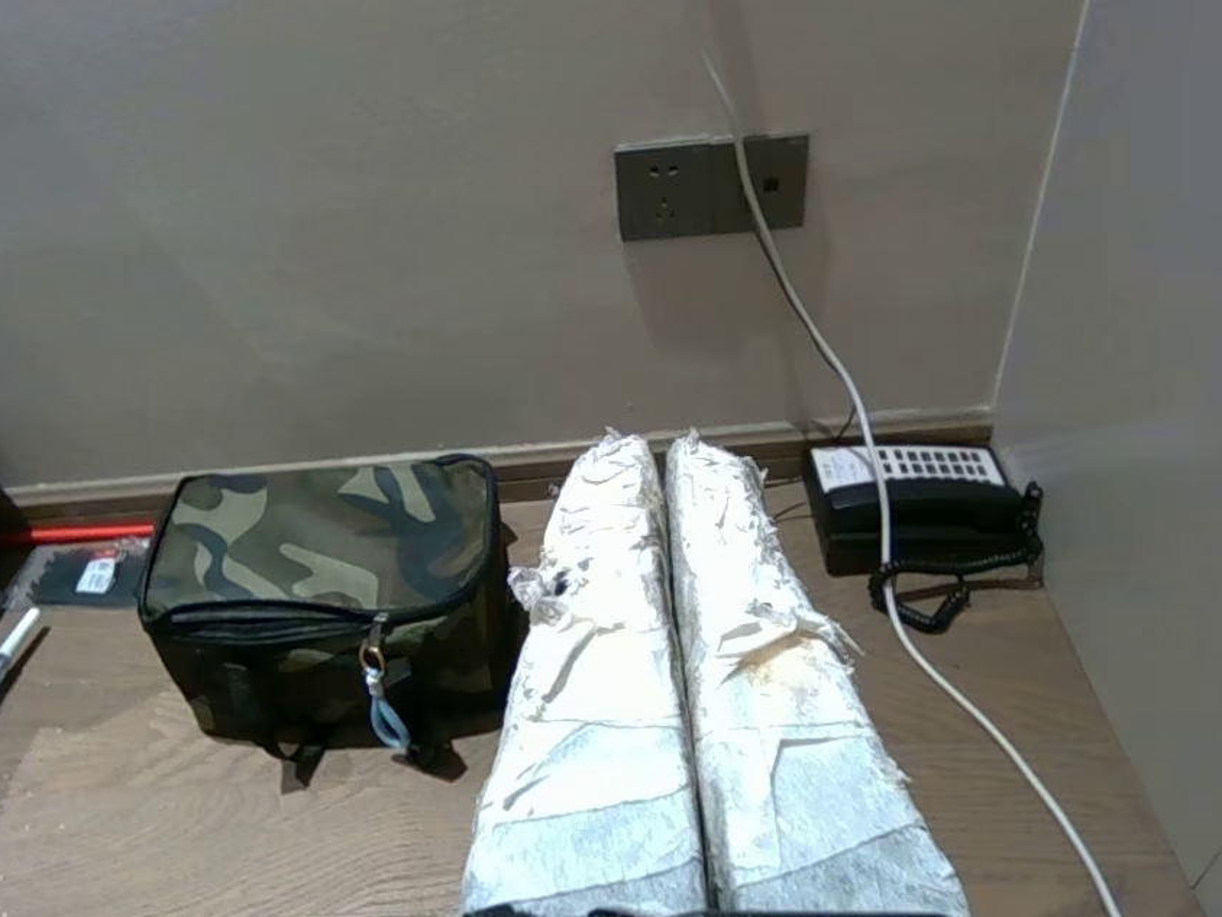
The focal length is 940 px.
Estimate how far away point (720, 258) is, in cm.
91.8
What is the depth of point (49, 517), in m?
1.136
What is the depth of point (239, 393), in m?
1.028
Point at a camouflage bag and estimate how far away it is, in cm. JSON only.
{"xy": [326, 610], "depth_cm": 79.7}
